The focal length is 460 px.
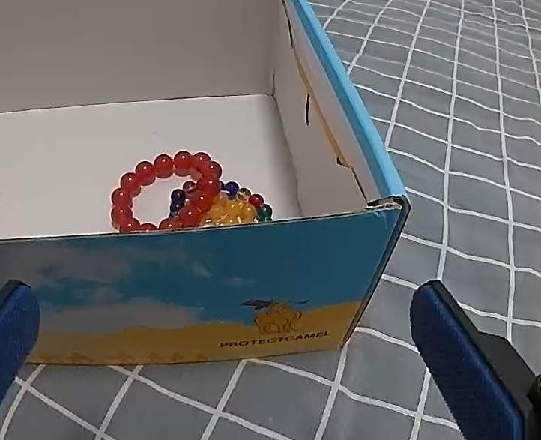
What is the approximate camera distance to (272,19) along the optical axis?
0.322 meters

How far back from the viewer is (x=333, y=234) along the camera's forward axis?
0.516ft

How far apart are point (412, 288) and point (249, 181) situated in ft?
0.422

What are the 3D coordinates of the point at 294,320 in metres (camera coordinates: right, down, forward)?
(0.011, 0.045, 0.204)

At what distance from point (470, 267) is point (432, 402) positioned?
9.3cm

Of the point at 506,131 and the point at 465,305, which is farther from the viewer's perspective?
the point at 506,131

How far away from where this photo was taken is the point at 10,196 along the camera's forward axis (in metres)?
0.288

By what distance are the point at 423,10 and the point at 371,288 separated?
479mm

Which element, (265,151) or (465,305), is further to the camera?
(265,151)

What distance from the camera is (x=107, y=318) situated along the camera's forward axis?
18.2cm

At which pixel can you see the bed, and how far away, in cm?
(518, 121), 37.8 cm

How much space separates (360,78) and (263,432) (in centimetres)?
31.1

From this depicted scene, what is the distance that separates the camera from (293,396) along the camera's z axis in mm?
220

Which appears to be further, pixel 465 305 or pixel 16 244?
pixel 465 305

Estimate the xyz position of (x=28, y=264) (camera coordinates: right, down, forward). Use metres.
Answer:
(-0.084, 0.018, 0.145)

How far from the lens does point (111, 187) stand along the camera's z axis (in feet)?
0.987

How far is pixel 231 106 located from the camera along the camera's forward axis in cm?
36.3

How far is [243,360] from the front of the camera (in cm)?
23.2
